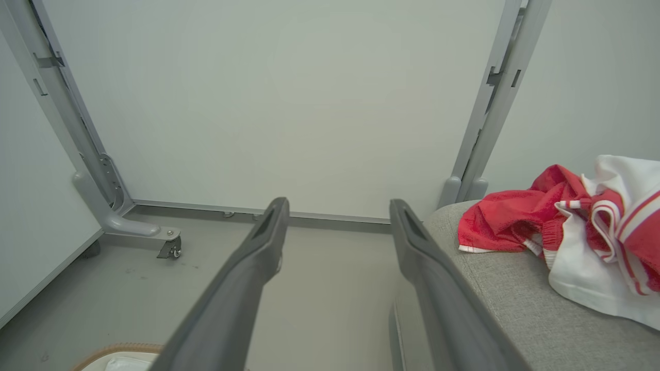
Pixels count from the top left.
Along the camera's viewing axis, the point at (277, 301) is 23 inches out.
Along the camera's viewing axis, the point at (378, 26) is 19 inches out.
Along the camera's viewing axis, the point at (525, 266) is 11 inches out.
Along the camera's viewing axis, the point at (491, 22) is 18 inches out.
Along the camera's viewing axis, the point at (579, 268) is 9 inches out.
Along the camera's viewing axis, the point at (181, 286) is 24 inches out.
